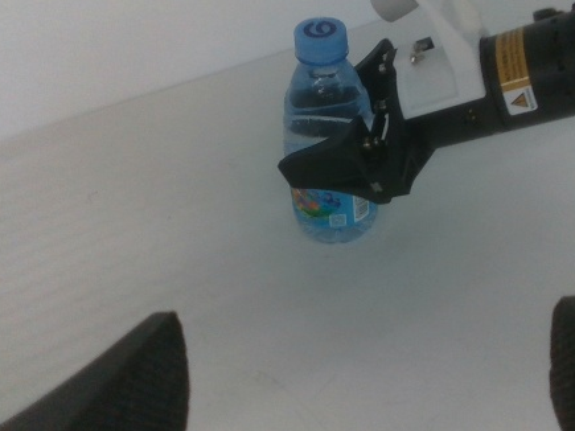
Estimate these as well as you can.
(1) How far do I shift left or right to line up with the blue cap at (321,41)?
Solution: Looks like 2.3 cm left.
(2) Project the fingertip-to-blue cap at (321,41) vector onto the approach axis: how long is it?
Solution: 25.8 cm in the pointing direction.
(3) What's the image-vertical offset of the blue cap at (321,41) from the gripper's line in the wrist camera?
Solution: The blue cap at (321,41) is 3.0 cm up.
